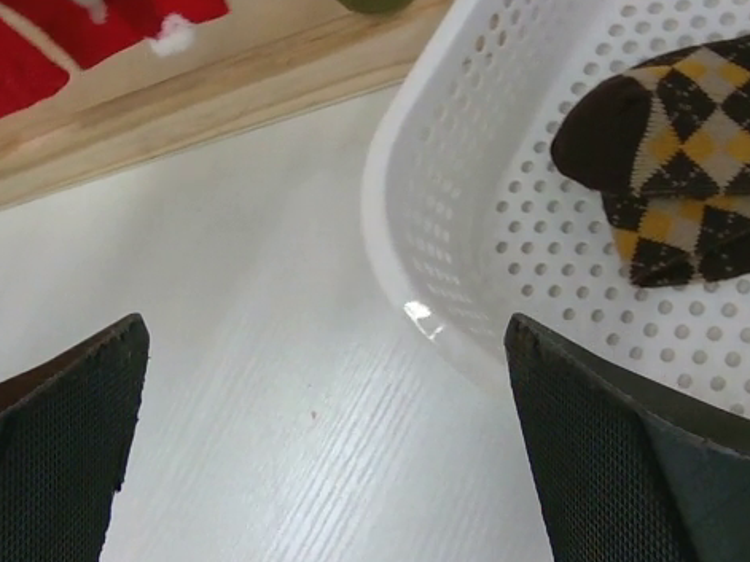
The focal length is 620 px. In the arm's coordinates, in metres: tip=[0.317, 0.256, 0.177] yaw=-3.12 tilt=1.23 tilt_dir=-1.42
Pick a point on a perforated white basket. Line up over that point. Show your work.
Perforated white basket: pixel (494, 180)
Going straight down, the gripper lands at: (446, 395)
Offset right in the image: about 0.033 m
Offset up in the image: about 0.102 m
Image right, in the arm's axes = (cos(yaw), sin(yaw)) = (cos(-3.12), sin(-3.12)) = (-1.000, -0.022)
Image up, in the arm's axes = (-sin(yaw), cos(yaw)) = (0.022, -1.000)
Move = offset right * image right + offset up * image up = 0.033 * (-1.000, -0.022) + 0.102 * (0.022, -1.000) = (-0.031, -0.103) m
New position = tip + move = (0.317, 0.256) + (-0.031, -0.103) = (0.286, 0.153) m
Length of the move = sqrt((-0.031)^2 + (-0.103)^2) = 0.108 m
Lined up before the move (within 0.02 m)? 0.108 >= 0.02, so no
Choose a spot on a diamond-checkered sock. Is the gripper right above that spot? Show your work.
Diamond-checkered sock: pixel (709, 132)
Going straight down, the gripper lands at: (446, 395)
Offset right in the image: about 0.124 m
Offset up in the image: about 0.098 m
Image right, in the arm's axes = (cos(yaw), sin(yaw)) = (cos(-3.12), sin(-3.12)) = (-1.000, -0.022)
Image up, in the arm's axes = (-sin(yaw), cos(yaw)) = (0.022, -1.000)
Move = offset right * image right + offset up * image up = 0.124 * (-1.000, -0.022) + 0.098 * (0.022, -1.000) = (-0.122, -0.101) m
New position = tip + move = (0.317, 0.256) + (-0.122, -0.101) = (0.195, 0.155) m
Length of the move = sqrt((-0.122)^2 + (-0.101)^2) = 0.158 m
Lined up (within 0.02 m)? 0.158 >= 0.02, so no
